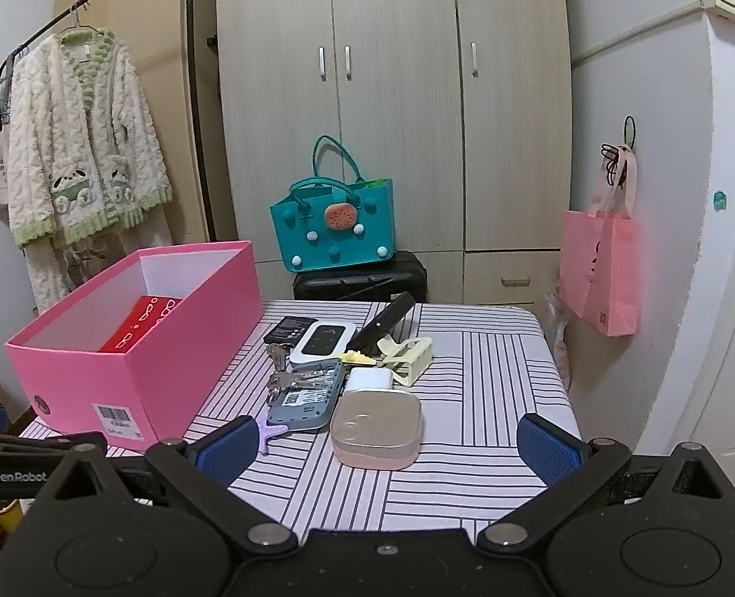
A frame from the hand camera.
In this picture, how far from the camera is the spot at pixel (400, 411) in centimetres? Tell me briefly.
Somewhere near 32.2 cm.
In this picture, how far from the camera is the spot at pixel (666, 109) in centimetres? Tell me briefly.
Somewhere near 57.0 cm.
In this picture, how far from the camera is the spot at pixel (289, 198) in centimetres? Tell me briefly.
Somewhere near 105.2 cm.
In this picture, how far from the camera is the spot at pixel (164, 115) in centimetres? Tell me briefly.
Somewhere near 115.5 cm.
In this picture, how far from the camera is the spot at pixel (225, 181) in centimetres? Tell me briefly.
Somewhere near 139.7 cm.
In this picture, how far from the camera is the spot at pixel (58, 254) in centimetres? Tell me briefly.
Somewhere near 91.0 cm.
How far is the spot at pixel (609, 80) located from the spot at pixel (666, 109) in centimetres? Tell me briefly.
About 31.1 cm.
So how far away from us is the spot at pixel (609, 80) in this picture in centimetres? Tell me briefly.
Roughly 80.5 cm from the viewpoint.
